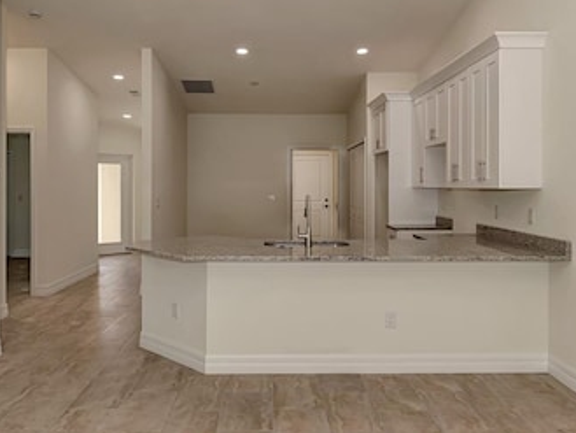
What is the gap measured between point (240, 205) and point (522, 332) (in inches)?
287

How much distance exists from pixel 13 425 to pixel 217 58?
17.0ft

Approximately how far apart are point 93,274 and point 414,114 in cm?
517

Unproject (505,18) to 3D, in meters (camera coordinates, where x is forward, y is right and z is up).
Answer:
(4.48, 1.78, 1.63)

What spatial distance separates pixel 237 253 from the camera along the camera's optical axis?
3.67 metres

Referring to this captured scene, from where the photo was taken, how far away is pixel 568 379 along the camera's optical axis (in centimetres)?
364

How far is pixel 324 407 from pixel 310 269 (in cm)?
94

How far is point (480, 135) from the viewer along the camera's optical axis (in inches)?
162

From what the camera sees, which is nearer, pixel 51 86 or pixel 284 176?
pixel 51 86

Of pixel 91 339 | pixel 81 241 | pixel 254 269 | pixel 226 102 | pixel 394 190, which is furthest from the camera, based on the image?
pixel 226 102

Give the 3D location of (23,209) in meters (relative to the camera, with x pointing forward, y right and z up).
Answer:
(10.41, -5.09, 0.15)

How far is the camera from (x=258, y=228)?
10.8 m

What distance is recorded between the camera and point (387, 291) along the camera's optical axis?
12.7ft

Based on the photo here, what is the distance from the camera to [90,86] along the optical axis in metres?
8.17

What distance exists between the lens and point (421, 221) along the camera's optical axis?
6210 millimetres

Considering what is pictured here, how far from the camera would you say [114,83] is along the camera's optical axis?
816 cm

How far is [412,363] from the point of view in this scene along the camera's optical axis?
3869 millimetres

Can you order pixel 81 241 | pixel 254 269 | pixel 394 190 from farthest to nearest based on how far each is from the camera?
pixel 81 241, pixel 394 190, pixel 254 269

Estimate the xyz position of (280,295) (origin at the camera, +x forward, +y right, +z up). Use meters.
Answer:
(3.83, -0.05, -0.54)

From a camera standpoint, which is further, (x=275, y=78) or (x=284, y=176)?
(x=284, y=176)

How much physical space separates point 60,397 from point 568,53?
384cm

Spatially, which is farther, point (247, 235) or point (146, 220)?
point (247, 235)

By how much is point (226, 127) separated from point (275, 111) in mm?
1022
